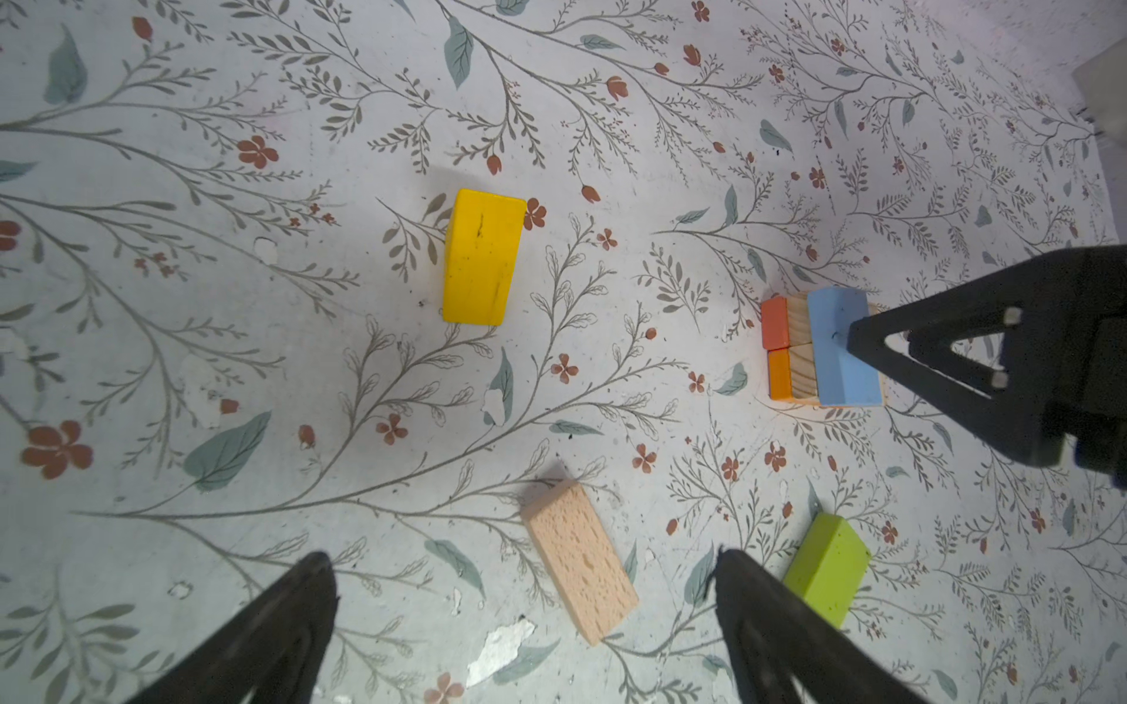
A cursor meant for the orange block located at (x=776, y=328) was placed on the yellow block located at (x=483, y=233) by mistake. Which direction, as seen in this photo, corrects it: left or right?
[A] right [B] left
A
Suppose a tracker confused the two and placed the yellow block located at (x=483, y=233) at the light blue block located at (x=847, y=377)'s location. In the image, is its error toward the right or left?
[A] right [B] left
A
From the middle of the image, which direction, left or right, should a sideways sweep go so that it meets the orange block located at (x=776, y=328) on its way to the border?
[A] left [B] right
B
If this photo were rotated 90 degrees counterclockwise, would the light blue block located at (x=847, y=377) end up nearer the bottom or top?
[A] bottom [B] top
B
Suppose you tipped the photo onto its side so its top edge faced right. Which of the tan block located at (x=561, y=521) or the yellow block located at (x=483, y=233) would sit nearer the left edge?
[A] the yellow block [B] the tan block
B
